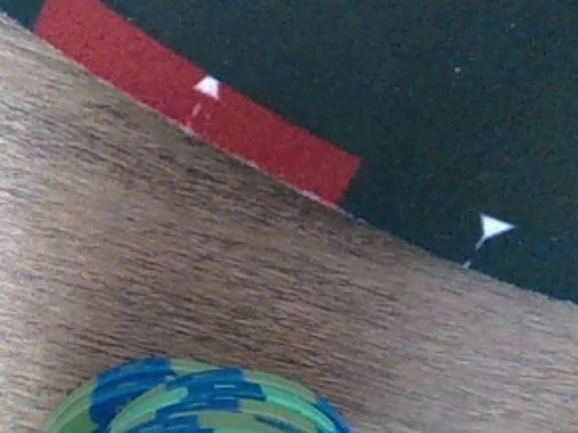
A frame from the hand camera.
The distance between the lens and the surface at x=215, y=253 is 4.1 inches.
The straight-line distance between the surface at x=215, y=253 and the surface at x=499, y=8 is 1.9 inches.
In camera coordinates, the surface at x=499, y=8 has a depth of 3.9 inches.
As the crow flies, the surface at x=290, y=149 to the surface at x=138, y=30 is 1.0 inches.
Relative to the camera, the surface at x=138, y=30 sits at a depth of 3.7 inches.
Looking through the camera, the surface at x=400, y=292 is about 4.4 inches away.
